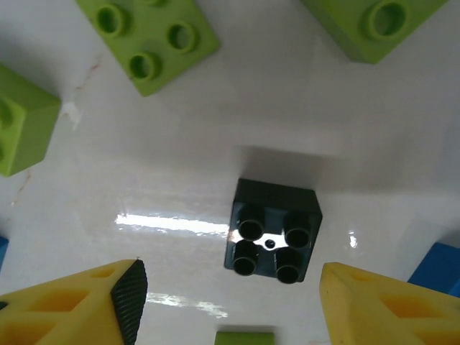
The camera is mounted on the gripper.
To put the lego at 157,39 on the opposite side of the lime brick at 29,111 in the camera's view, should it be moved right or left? left
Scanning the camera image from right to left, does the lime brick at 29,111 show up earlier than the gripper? no
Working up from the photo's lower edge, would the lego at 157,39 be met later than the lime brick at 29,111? yes
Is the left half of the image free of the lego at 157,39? no
